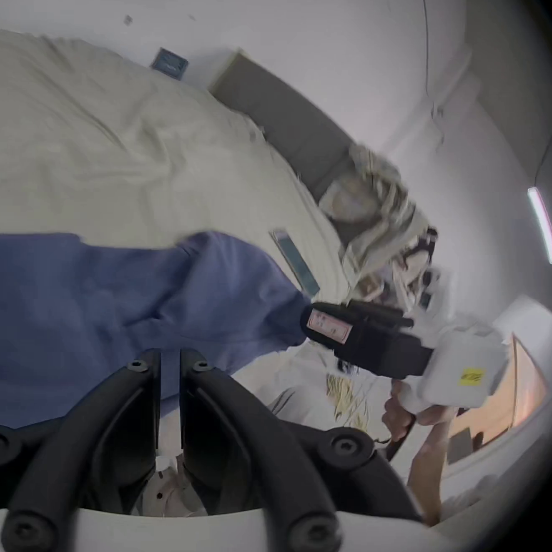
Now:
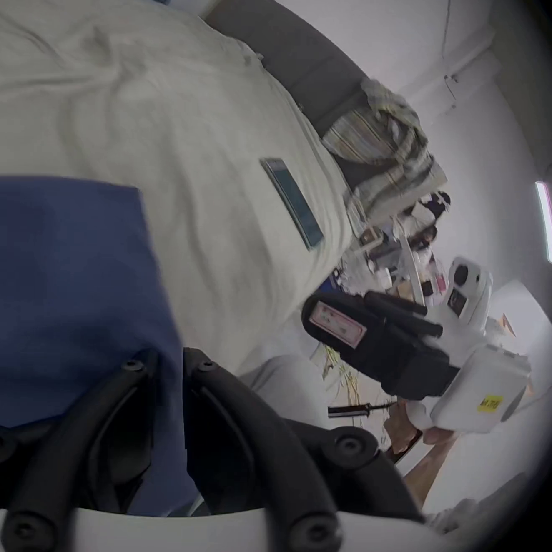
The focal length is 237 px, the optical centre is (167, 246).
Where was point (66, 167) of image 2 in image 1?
[151, 243]
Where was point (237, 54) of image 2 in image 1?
[243, 131]
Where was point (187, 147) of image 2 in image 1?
[219, 227]
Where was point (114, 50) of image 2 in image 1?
[163, 144]
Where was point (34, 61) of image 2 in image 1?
[111, 152]
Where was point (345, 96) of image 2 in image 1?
[336, 162]
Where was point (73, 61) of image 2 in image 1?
[137, 154]
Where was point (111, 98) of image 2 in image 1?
[168, 189]
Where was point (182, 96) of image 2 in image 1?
[211, 183]
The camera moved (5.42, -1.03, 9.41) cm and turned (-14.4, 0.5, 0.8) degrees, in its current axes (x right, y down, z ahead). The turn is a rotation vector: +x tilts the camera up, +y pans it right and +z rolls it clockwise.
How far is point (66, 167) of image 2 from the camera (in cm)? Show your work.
Same point in image 1: (151, 243)
Lens distortion: too large to triangulate
Estimated depth ≈ 15.9 cm
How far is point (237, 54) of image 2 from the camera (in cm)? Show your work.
Same point in image 1: (243, 131)
Lens distortion: too large to triangulate
Estimated depth ≈ 59.1 cm
